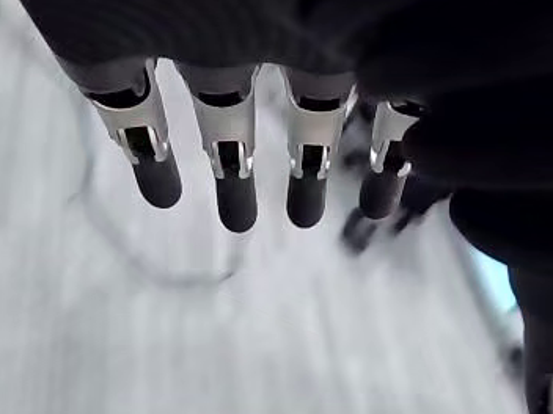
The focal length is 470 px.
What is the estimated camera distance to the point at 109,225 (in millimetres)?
787

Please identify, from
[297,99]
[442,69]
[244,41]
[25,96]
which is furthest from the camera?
[25,96]

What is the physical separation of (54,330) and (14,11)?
66.0 cm

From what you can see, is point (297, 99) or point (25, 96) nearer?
point (297, 99)

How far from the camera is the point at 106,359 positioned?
25.00 inches

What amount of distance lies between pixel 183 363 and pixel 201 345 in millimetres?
38

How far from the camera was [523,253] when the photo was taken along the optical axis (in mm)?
51

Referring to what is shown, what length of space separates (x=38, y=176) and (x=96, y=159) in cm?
9.4

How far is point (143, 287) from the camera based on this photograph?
717 millimetres

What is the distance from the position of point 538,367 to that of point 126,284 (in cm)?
71.4

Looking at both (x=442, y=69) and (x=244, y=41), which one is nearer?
(x=442, y=69)

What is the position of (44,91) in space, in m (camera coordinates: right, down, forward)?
(-0.410, -0.198, 0.952)

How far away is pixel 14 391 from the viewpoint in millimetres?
608

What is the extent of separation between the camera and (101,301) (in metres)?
0.70

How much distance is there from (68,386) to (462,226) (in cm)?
67.1

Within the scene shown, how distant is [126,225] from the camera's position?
2.587 feet

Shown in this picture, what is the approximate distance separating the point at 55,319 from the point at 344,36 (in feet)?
2.43

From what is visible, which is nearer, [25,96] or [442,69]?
[442,69]

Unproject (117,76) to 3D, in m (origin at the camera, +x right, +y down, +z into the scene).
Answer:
(-0.032, -0.026, 0.107)

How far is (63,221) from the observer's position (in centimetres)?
79.6

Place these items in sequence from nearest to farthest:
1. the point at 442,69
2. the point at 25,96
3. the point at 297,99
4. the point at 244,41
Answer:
the point at 442,69
the point at 244,41
the point at 297,99
the point at 25,96

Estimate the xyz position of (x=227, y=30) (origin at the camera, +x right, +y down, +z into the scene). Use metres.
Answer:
(-0.007, -0.025, 0.076)

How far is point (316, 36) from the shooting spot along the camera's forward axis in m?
0.07
